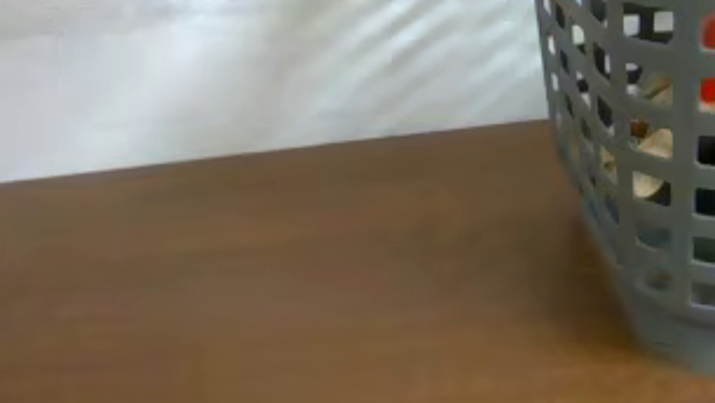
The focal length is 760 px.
what depth is the surface at (x=629, y=183) at It's roughly 31.4 cm from the lens.
Estimate the camera's range to the surface at (x=249, y=376). It's 38.3 cm away.
If you measured from the camera, would the surface at (x=704, y=113) or the surface at (x=538, y=195) be closer? The nearer one is the surface at (x=704, y=113).
Please report the distance between the lens and the surface at (x=395, y=43). I'd say 59.2 cm.
Please report the distance between the lens and the surface at (x=186, y=190). It's 59.0 cm away.
Find the distance between the surface at (x=76, y=359) and the camera. About 41.7 cm.
